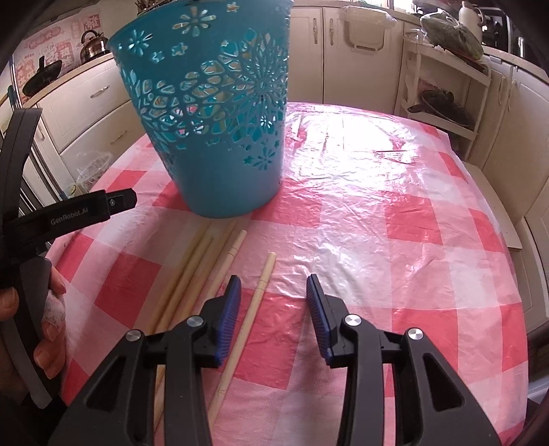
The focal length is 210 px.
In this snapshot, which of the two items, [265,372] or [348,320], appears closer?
[348,320]

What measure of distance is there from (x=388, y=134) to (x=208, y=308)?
1.007 ft

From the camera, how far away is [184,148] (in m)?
0.12

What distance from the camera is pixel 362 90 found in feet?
2.62

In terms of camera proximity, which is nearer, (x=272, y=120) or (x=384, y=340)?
(x=384, y=340)

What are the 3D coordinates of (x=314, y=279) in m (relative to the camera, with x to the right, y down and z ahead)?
(0.022, 0.028, 0.114)

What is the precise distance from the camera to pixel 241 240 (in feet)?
0.52

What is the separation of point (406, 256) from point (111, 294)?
0.780ft

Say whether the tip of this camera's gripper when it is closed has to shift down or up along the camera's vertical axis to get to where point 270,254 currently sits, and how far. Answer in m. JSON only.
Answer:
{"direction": "up", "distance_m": 0.019}

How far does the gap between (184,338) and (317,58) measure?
111.2 centimetres

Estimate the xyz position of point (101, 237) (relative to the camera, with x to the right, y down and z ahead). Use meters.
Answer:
(-0.185, 0.009, 0.169)

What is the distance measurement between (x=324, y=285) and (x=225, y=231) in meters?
0.09

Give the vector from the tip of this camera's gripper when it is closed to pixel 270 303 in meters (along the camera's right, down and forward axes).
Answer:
(-0.004, 0.009, -0.003)

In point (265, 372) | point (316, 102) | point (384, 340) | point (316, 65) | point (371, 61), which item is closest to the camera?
point (384, 340)

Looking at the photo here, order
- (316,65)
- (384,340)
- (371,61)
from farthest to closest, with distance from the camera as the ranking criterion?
(316,65), (371,61), (384,340)

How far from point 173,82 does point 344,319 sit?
0.450 feet

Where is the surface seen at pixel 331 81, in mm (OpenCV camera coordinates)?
(279, -724, 820)

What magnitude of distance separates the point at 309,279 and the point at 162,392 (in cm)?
11.8

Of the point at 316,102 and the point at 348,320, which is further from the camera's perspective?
the point at 316,102

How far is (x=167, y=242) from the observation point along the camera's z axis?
0.16 m

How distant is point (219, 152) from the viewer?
12.2 centimetres

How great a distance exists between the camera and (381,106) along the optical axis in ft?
2.73

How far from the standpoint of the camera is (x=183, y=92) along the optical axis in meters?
0.08

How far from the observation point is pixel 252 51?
7.9 centimetres

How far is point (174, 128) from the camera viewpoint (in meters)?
0.10

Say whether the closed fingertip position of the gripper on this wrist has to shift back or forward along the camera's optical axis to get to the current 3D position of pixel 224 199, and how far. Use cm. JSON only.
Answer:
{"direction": "forward", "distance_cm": 2.8}

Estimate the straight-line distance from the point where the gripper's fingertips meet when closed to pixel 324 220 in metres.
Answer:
0.07
